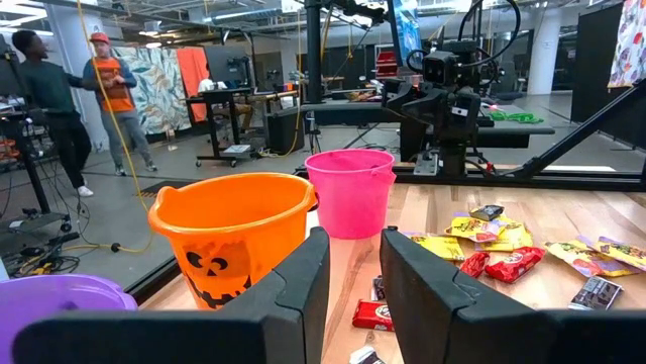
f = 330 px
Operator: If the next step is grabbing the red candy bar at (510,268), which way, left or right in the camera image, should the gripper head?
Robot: right
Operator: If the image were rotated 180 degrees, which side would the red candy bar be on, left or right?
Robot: left
